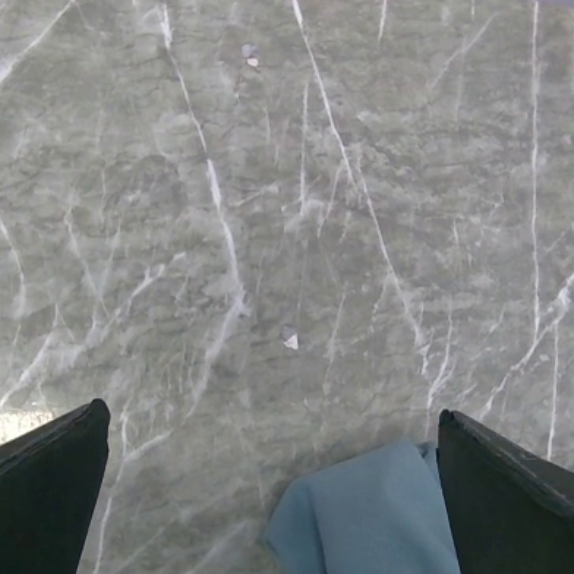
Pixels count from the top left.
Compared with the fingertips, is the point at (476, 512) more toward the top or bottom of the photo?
The point at (476, 512) is closer to the bottom edge than the fingertips.
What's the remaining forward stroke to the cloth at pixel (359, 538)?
In the pointing direction, the distance still to close between the jaws and the cloth at pixel (359, 538) is 3.5 centimeters.
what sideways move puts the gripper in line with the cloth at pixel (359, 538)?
I need to move sideways to line up with the cloth at pixel (359, 538), and the move is 4.0 centimeters to the right.
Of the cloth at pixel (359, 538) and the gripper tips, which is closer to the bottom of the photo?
The cloth at pixel (359, 538) is closer to the bottom edge than the gripper tips.
